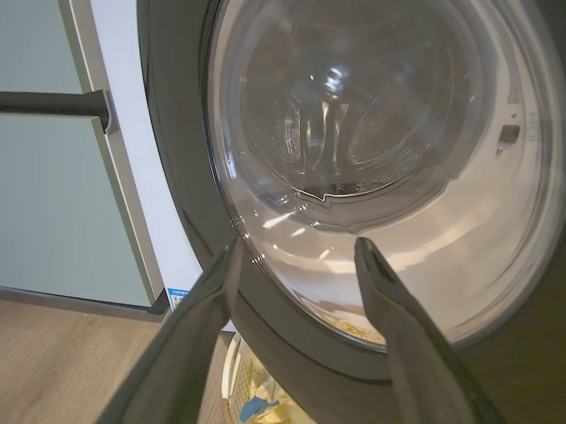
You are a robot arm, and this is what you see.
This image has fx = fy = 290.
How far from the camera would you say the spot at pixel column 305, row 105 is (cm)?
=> ~34.4 centimeters
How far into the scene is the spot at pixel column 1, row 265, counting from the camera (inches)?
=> ~22.7 inches
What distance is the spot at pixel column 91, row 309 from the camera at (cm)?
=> ~69.9 centimeters
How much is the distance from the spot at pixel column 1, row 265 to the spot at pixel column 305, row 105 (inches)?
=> ~26.3 inches
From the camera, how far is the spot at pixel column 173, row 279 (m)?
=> ~0.530 meters
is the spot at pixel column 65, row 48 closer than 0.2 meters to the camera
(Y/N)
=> N
